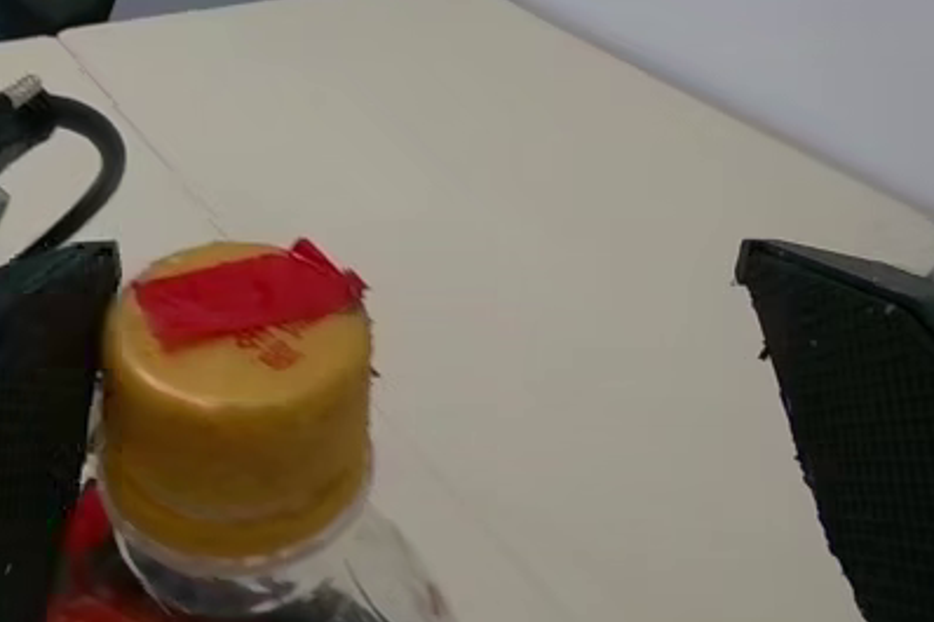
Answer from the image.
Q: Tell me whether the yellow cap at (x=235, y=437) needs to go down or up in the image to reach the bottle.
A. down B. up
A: A
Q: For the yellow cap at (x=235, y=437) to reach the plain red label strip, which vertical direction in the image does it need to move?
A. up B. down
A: A
